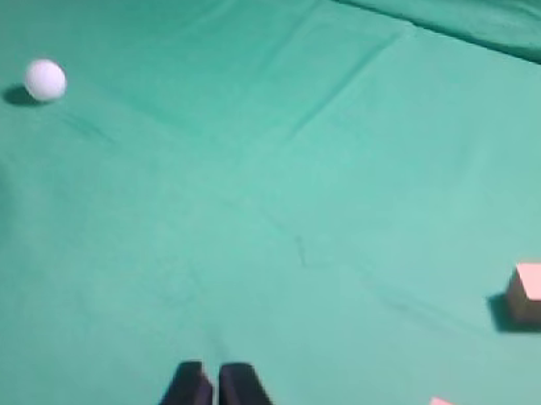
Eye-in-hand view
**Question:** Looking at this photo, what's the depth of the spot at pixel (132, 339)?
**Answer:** Maybe 45.4 cm.

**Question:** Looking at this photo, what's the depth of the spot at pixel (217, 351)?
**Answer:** It's about 44.9 cm away.

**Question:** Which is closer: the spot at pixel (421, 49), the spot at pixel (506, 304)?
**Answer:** That would be the spot at pixel (506, 304).

